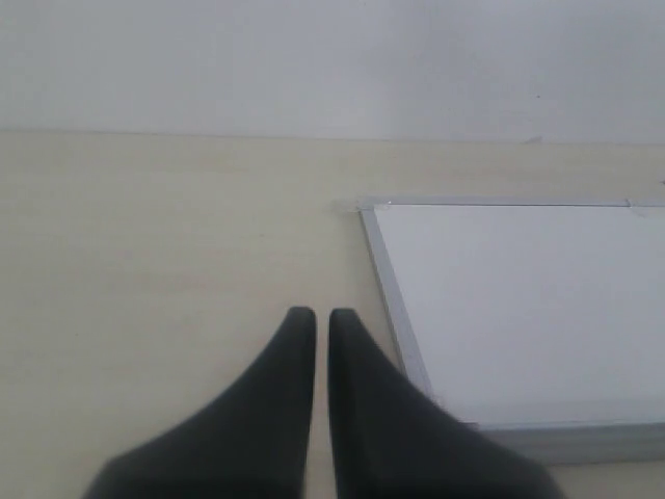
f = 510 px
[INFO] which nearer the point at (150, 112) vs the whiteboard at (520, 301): The whiteboard at (520, 301)
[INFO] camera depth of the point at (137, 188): 54.3 centimeters
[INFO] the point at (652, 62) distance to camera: 64.1 centimeters
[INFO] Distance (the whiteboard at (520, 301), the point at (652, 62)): 42.2 centimeters
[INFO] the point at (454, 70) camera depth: 62.2 centimeters
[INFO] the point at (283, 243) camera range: 47.3 centimeters
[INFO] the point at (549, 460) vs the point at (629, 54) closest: The point at (549, 460)
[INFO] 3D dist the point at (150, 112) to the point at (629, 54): 58.6 centimeters
